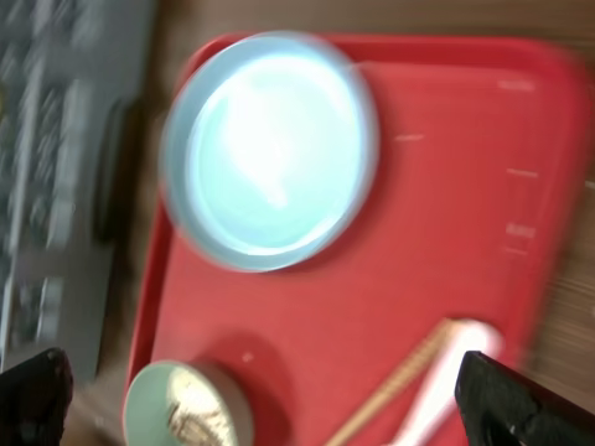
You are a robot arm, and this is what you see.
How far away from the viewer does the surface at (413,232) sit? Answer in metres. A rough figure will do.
The camera is 0.29 metres from the surface at (413,232).

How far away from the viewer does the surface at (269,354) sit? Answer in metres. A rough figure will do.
The camera is 0.33 metres from the surface at (269,354).

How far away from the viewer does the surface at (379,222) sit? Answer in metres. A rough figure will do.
The camera is 0.30 metres from the surface at (379,222).

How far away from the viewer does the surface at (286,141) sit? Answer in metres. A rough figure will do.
The camera is 0.32 metres from the surface at (286,141).

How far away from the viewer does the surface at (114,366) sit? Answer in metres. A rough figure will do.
The camera is 0.41 metres from the surface at (114,366).

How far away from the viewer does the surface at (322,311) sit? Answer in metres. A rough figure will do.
The camera is 0.31 metres from the surface at (322,311).

